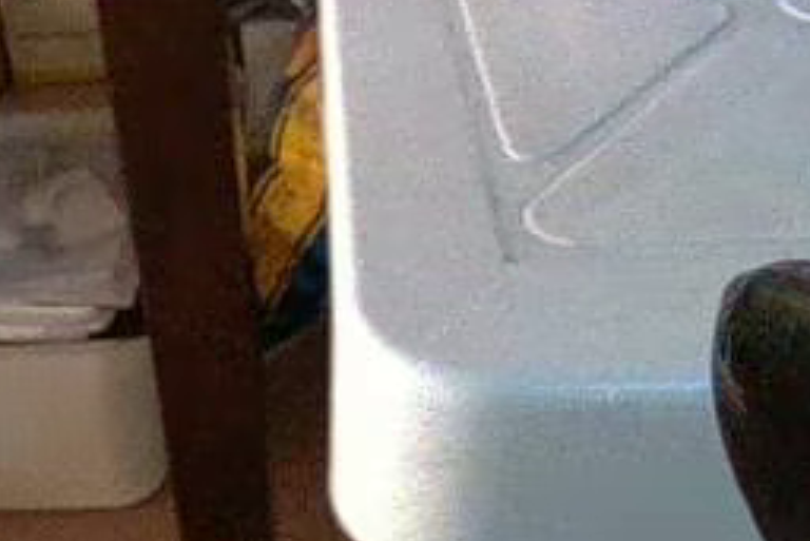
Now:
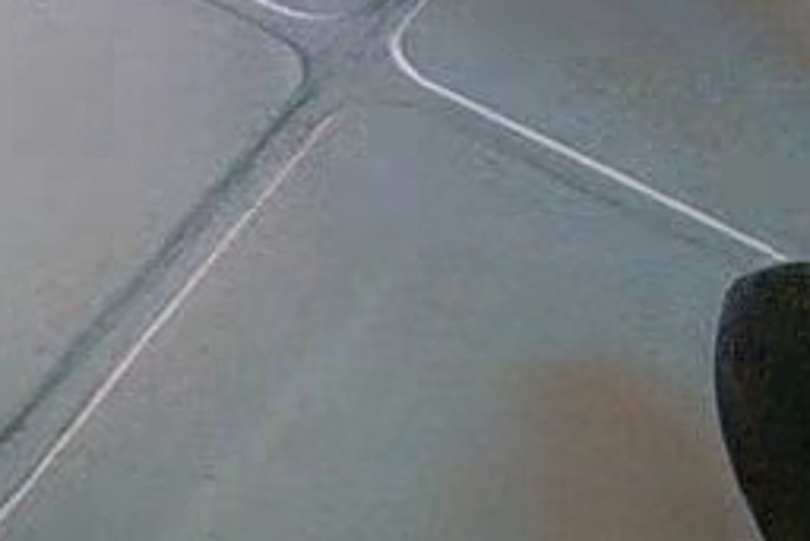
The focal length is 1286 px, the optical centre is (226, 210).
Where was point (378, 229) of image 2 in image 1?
[771, 68]
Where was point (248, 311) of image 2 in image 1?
[704, 94]
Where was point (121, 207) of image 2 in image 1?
[633, 59]
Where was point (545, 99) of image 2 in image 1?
out of view
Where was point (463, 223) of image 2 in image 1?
out of view
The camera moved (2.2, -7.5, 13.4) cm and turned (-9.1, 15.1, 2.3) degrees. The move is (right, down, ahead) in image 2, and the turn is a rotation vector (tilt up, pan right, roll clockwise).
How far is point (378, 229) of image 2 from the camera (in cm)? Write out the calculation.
Match in image 1: (771, 68)
Lens distortion: small
Without the rotation = (771, 68) rotated by (9.1, -15.1, -2.3) degrees = (404, -142)
Disparity in y = -142 - 229 = -371 px
Pixels from centre = -142 - 210 = -352 px
Depth = (focal length * move down - pixels from centre * move ahead) / disparity = (1286 * (-7.5) - (-352) * 13.4) / (-371) = (-9645 - (-4716.8)) / (-371) = -4928.2 / (-371) = 13.3 cm
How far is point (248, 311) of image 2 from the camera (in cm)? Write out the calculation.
Match in image 1: (704, 94)
Lens distortion: small
Without the rotation = (704, 94) rotated by (9.1, -15.1, -2.3) degrees = (343, -117)
Disparity in y = -117 - 311 = -428 px
Pixels from centre = -117 - 210 = -327 px
Depth = (focal length * move down - pixels from centre * move ahead) / disparity = (1286 * (-7.5) - (-327) * 13.4) / (-428) = (-9645 - (-4381.8)) / (-428) = -5263.2 / (-428) = 12.3 cm
